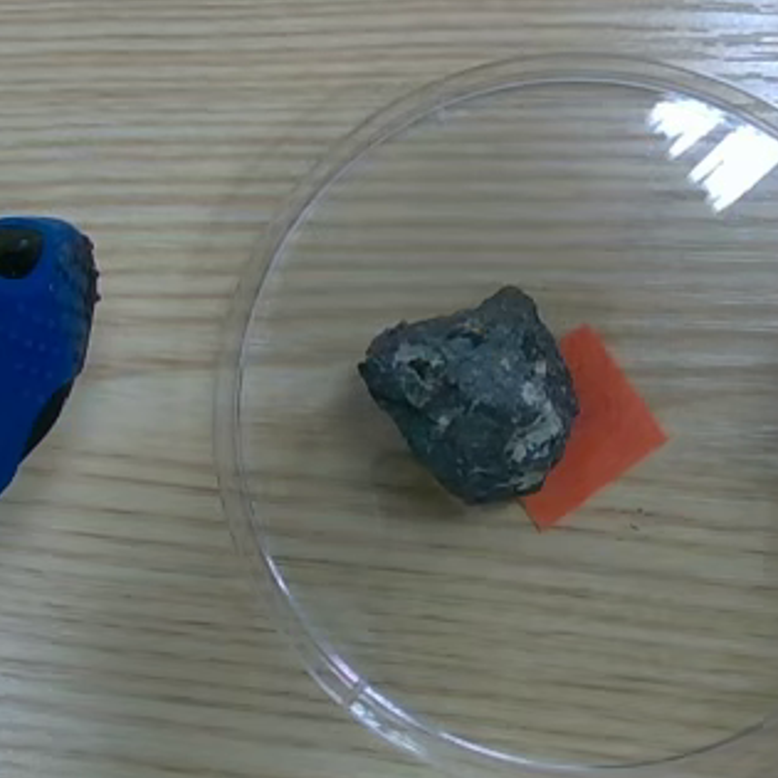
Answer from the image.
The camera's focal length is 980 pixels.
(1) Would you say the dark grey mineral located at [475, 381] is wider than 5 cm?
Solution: No.
